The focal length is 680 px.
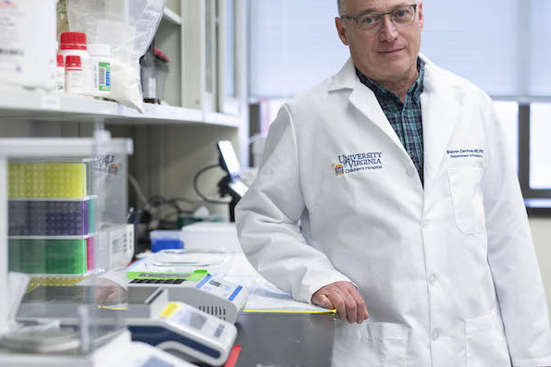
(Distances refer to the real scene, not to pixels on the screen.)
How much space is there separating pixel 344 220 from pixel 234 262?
674mm

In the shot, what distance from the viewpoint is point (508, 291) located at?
69.3 inches

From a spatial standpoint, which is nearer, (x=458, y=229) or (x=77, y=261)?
(x=77, y=261)

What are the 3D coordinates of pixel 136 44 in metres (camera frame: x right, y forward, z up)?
(-0.34, 1.67, 0.34)

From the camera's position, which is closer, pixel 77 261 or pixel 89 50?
pixel 77 261

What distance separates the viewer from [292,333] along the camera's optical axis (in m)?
1.49

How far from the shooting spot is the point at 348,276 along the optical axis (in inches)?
67.8

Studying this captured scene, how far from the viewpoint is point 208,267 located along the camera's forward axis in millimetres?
2103

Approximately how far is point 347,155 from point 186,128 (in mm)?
1495

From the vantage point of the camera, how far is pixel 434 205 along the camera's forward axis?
5.45ft

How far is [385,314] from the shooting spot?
1.66 m

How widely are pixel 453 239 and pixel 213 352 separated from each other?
71 cm

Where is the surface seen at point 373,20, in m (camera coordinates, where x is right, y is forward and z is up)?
(0.25, 1.74, 0.42)

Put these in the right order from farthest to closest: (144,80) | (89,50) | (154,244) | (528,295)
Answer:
1. (154,244)
2. (144,80)
3. (528,295)
4. (89,50)

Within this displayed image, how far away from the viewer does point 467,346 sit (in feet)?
5.40

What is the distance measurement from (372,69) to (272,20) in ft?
6.08

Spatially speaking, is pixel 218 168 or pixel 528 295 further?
pixel 218 168

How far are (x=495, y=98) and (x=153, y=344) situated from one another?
2667 millimetres

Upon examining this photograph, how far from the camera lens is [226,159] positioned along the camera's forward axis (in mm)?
2669

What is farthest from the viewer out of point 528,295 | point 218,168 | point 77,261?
point 218,168

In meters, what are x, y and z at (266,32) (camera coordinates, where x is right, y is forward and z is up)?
(-0.05, 3.52, 0.78)

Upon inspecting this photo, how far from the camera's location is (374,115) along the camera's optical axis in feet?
5.64

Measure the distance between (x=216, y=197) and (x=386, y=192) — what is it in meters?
1.56
